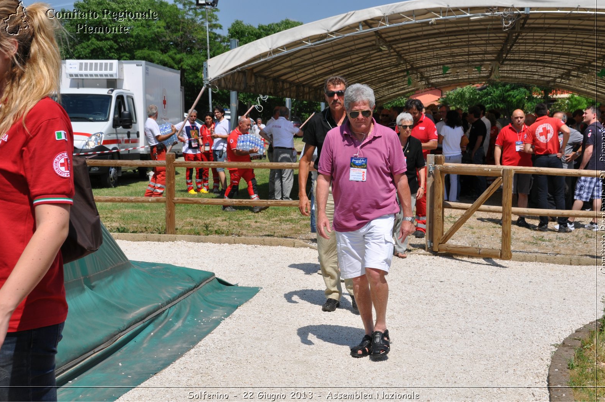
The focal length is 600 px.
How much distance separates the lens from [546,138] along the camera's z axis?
994 cm

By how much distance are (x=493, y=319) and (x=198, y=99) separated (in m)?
8.28

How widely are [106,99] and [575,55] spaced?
13.8 m

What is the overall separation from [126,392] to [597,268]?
6.20 meters

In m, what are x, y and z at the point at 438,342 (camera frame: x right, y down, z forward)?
(1.12, 1.16, 4.91)

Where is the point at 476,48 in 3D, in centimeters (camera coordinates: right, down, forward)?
(520, -455, 1786)

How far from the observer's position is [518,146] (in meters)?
10.4

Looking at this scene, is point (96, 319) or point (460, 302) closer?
point (96, 319)

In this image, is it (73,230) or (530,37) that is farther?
(530,37)

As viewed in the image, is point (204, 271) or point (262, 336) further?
point (204, 271)

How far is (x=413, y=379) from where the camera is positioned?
162 inches

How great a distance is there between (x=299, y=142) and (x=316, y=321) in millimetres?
45014

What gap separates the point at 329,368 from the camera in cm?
431

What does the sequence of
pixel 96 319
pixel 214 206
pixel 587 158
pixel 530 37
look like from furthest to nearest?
pixel 530 37
pixel 214 206
pixel 587 158
pixel 96 319

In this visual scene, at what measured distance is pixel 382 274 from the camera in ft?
14.4

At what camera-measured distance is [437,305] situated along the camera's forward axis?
5979mm

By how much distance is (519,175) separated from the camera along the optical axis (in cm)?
1038

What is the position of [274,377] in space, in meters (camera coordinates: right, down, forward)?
(-0.19, 1.21, 4.10)

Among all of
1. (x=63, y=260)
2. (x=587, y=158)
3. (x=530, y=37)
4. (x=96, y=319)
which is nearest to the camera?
(x=63, y=260)

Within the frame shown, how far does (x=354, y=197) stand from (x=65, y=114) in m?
2.76

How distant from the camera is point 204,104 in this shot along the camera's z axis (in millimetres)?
60482

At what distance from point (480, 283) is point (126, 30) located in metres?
36.7

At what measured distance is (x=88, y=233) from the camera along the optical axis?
211 cm
